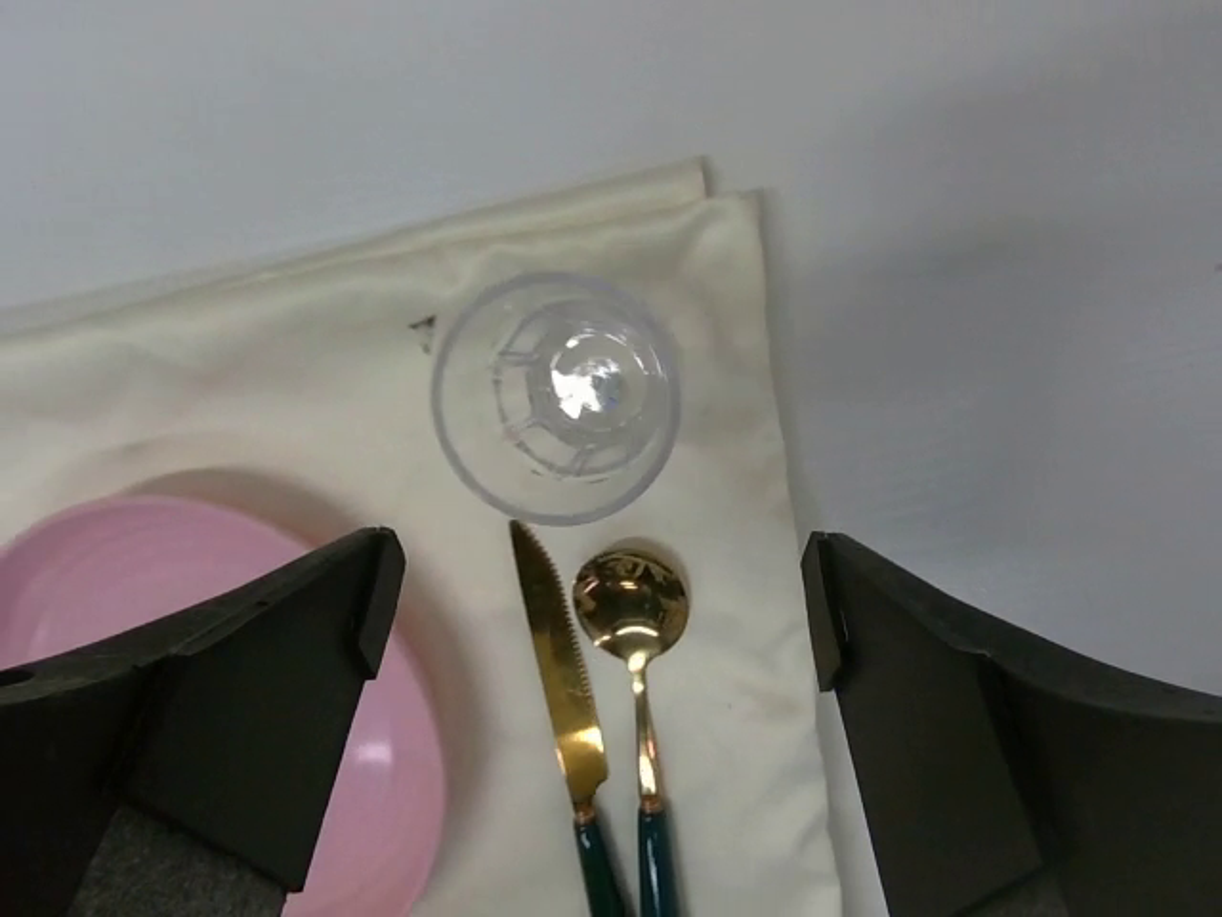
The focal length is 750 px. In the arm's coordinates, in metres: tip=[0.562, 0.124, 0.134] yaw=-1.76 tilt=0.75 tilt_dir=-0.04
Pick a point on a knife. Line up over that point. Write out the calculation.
Knife: at (558, 654)
Spot straight below the gripper: (657, 467)
Error right in the picture ≈ -0.036 m
Error up in the picture ≈ -0.069 m
Picture right, in the arm's axes = (cos(yaw), sin(yaw)) = (cos(-1.76), sin(-1.76)) = (-0.188, -0.982)
Picture up, in the arm's axes = (-sin(yaw), cos(yaw)) = (0.982, -0.188)
Move = error right × picture right + error up × picture up = -0.036 × (-0.188, -0.982) + (-0.069) × (0.982, -0.188) = (-0.061, 0.048) m
Goal = tip + move = (0.562, 0.124) + (-0.061, 0.048) = (0.501, 0.172) m
Length of the move = √((-0.061)² + 0.048²) = 0.078 m
Already lined up (within 0.02 m)? 0.078 ≥ 0.02, so no
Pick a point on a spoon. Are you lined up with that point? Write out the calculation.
Spoon: at (631, 597)
Spot straight below the gripper: (657, 467)
Error right in the picture ≈ -0.009 m
Error up in the picture ≈ -0.044 m
Picture right, in the arm's axes = (cos(yaw), sin(yaw)) = (cos(-1.76), sin(-1.76)) = (-0.188, -0.982)
Picture up, in the arm's axes = (-sin(yaw), cos(yaw)) = (0.982, -0.188)
Move = error right × picture right + error up × picture up = -0.009 × (-0.188, -0.982) + (-0.044) × (0.982, -0.188) = (-0.042, 0.017) m
Goal = tip + move = (0.562, 0.124) + (-0.042, 0.017) = (0.520, 0.141) m
Length of the move = √((-0.042)² + 0.017²) = 0.045 m
Lined up (within 0.02 m)? 0.045 ≥ 0.02, so no
